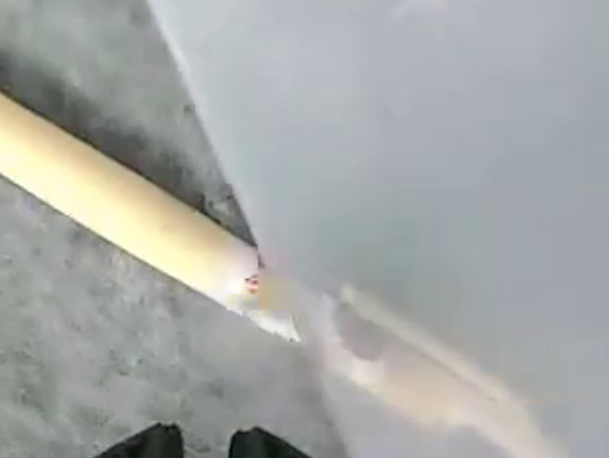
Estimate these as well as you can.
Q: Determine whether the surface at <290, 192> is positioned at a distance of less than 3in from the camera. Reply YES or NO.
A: NO
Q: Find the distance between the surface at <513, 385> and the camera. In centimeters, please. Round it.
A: 16
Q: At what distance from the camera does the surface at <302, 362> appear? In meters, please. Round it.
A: 0.16
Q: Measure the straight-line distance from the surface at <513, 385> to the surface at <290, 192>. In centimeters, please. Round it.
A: 5
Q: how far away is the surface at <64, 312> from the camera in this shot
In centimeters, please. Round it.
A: 16
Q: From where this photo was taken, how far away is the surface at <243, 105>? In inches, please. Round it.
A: 5
